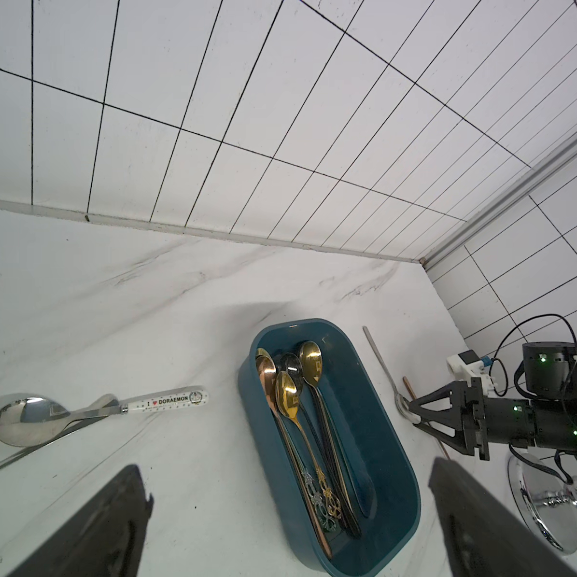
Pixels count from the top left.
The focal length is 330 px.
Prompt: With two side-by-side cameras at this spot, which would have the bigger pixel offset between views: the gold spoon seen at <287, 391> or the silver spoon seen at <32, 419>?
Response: The silver spoon.

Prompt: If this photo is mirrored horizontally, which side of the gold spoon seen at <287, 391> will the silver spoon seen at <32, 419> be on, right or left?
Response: Right.

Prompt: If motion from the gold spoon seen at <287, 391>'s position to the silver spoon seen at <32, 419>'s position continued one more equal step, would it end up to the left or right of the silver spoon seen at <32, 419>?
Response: Left.

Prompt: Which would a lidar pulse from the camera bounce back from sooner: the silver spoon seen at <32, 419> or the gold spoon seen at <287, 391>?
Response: The silver spoon.

